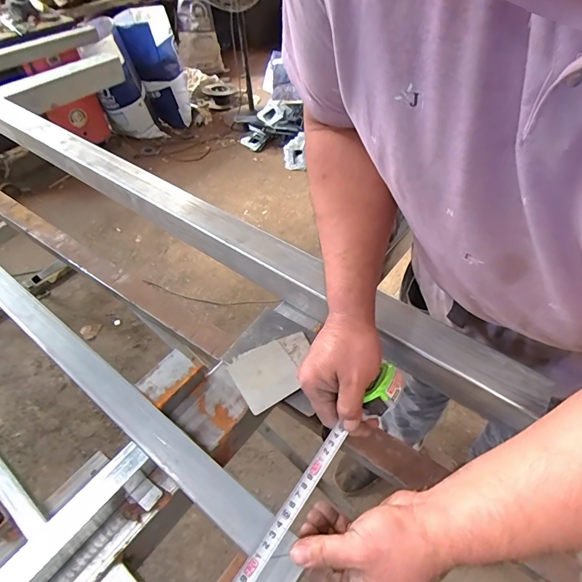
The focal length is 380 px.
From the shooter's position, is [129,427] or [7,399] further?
[7,399]

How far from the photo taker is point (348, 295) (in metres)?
0.402

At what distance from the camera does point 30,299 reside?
53.7 centimetres

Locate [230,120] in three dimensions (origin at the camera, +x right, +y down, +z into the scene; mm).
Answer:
(-372, -1049, 2341)

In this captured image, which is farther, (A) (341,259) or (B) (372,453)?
(B) (372,453)

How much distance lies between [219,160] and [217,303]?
1029 mm

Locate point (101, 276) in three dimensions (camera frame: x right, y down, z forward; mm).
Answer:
(-364, -28, 733)

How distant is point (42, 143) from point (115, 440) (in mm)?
850

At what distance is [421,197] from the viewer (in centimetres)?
32.0

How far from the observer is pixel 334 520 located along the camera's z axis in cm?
40.0

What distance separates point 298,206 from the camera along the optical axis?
1.859 m

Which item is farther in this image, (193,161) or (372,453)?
(193,161)

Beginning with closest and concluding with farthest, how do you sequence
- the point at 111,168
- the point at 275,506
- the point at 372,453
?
the point at 372,453
the point at 111,168
the point at 275,506

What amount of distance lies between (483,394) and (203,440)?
32.9cm

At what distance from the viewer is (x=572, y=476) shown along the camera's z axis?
0.907 ft

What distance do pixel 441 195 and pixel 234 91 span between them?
2609 millimetres

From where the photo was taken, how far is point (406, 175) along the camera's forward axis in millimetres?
313

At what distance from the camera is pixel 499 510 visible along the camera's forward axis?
0.293m

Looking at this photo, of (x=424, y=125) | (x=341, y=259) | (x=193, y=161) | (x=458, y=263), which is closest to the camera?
(x=424, y=125)

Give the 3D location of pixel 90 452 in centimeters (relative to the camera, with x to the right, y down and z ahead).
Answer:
(-59.3, 47.7, 112.7)

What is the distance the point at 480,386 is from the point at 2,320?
1657 millimetres

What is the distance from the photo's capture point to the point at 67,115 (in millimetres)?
1886

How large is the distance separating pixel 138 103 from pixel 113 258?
3.449 ft
